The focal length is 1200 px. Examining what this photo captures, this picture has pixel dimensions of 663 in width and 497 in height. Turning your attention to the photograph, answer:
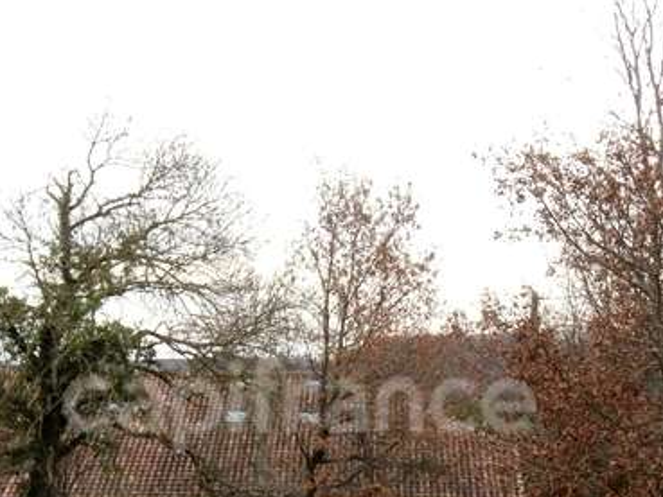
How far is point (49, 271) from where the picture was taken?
2561cm

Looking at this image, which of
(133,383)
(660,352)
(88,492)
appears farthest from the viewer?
(88,492)

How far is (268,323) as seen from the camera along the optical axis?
2524 cm

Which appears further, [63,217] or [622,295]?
[63,217]

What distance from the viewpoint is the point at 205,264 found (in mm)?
25387

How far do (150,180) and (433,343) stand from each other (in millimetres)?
7099

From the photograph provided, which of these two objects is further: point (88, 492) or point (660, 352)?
point (88, 492)

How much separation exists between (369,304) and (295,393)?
111 inches

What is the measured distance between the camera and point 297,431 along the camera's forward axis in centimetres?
2673

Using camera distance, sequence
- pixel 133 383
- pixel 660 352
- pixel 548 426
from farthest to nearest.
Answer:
1. pixel 133 383
2. pixel 548 426
3. pixel 660 352

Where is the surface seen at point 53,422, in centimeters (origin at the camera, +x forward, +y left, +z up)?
(2586, 608, -380)

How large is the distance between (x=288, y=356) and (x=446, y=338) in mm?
3472

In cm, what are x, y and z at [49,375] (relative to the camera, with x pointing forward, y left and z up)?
(2477, 588, -266)

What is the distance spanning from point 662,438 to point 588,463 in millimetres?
2563

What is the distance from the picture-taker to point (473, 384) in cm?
2611

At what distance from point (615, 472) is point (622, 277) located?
304cm

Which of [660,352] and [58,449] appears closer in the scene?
[660,352]

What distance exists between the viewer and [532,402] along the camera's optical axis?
19.0 m

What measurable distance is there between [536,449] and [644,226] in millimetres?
4454

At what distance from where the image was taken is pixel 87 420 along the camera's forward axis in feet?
84.3

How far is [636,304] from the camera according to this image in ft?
44.1

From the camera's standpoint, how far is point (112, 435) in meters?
26.3

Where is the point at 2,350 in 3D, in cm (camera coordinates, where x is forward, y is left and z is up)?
(2511, 695, -216)
